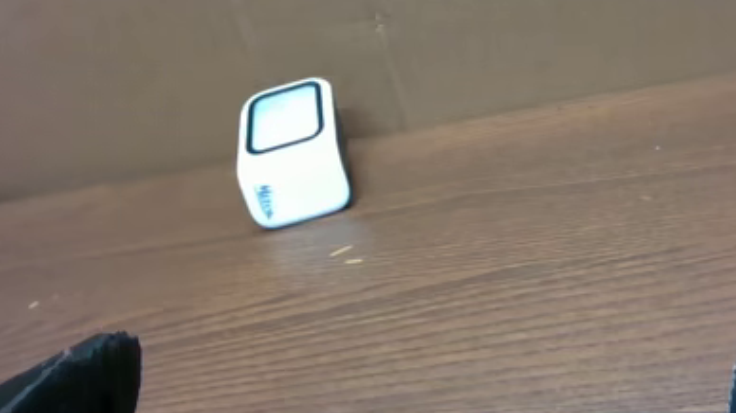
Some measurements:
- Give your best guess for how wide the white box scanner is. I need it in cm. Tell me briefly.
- The true width of the white box scanner is 9.2 centimeters.
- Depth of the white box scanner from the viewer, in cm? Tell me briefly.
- Looking through the camera, the white box scanner is about 53.1 centimeters away.
